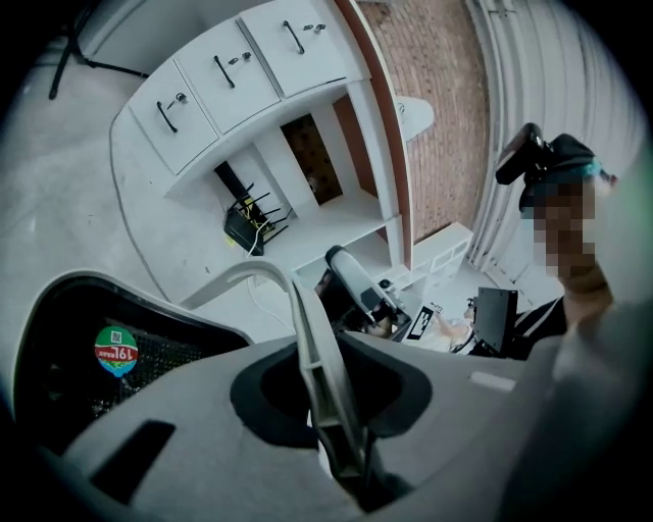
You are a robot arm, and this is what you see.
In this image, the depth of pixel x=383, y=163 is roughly 463 millimetres.
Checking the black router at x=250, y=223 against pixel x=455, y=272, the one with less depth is the black router at x=250, y=223.
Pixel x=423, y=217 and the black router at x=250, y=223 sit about 1584 millimetres from each other.
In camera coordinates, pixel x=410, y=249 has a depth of 673 millimetres.
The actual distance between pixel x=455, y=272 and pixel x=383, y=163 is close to 2347 millimetres.
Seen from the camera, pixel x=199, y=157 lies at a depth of 306 millimetres.
